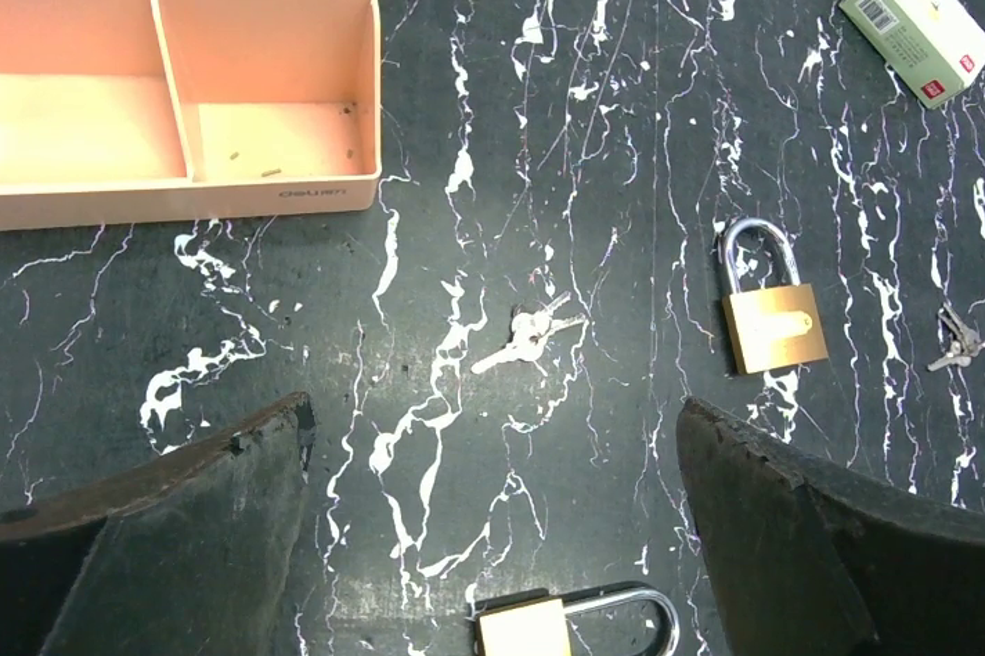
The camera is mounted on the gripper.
Tell me how far the end effector's fingertips are from the padlock at column 774, row 324.
approximately 28.4 cm
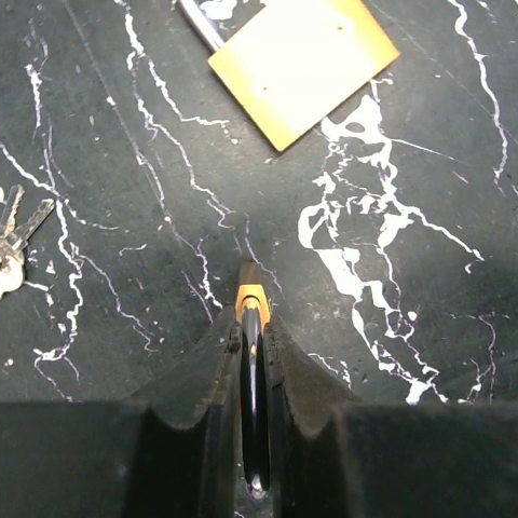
Tell me how far the end effector's fingertips are from the padlock at column 311, row 48.
approximately 12.0 cm
